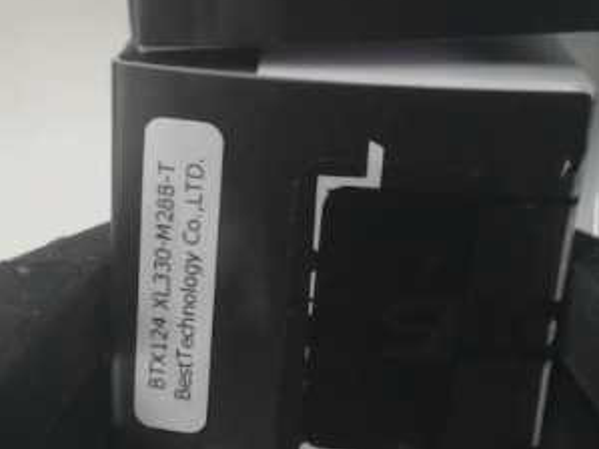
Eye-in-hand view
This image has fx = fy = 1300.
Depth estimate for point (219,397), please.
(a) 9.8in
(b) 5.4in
b
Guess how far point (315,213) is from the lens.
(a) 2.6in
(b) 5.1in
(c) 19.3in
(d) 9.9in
b
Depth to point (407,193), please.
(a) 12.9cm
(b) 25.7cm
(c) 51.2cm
a
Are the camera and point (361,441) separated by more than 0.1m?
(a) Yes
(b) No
a
